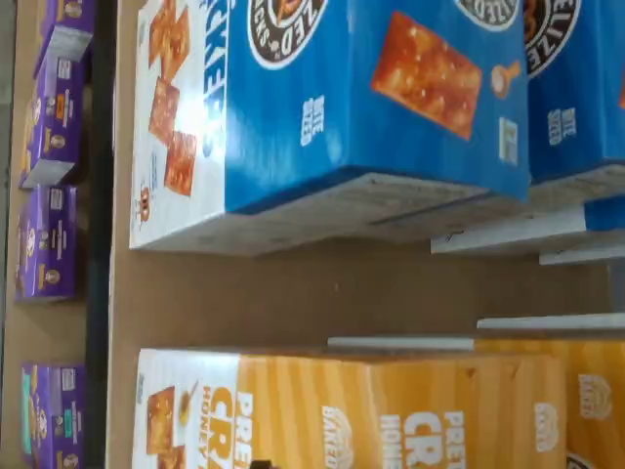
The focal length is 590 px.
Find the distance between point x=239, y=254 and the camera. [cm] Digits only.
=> 35.2
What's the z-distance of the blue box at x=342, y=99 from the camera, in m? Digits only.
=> 0.158
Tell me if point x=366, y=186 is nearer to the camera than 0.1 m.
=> no
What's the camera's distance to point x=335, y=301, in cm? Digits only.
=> 39.6
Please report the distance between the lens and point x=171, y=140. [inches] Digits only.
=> 10.8
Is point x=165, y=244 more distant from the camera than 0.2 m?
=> yes
